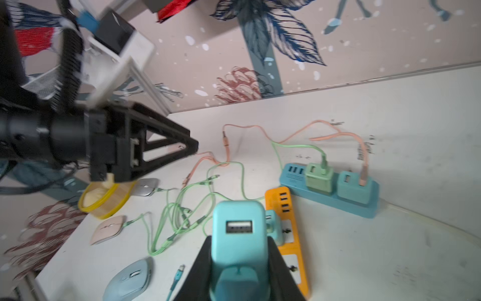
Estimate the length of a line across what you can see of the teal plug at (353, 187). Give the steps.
Physical size: about 3.9 cm
Edge pixels: (350, 200), (358, 173)
Size in pixels = sqrt((358 - 350)^2 + (200 - 173)^2) = 28 px
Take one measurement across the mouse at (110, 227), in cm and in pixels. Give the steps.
Physical size: about 10.3 cm
Edge pixels: (91, 236), (124, 222)
Size in pixels = sqrt((124 - 91)^2 + (236 - 222)^2) = 36 px
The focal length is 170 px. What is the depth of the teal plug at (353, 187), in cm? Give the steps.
Depth = focal length * physical size / size in pixels = 170 * 3.9 / 28 = 23.7 cm
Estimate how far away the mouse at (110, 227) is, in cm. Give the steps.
Depth = focal length * physical size / size in pixels = 170 * 10.3 / 36 = 48.6 cm
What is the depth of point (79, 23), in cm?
15.0
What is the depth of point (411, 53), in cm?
41.6
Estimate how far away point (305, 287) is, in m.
0.227
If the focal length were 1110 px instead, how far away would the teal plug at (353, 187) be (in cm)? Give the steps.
Depth = focal length * physical size / size in pixels = 1110 * 3.9 / 28 = 154.6 cm
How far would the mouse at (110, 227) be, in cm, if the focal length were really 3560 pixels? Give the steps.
Depth = focal length * physical size / size in pixels = 3560 * 10.3 / 36 = 1018.6 cm
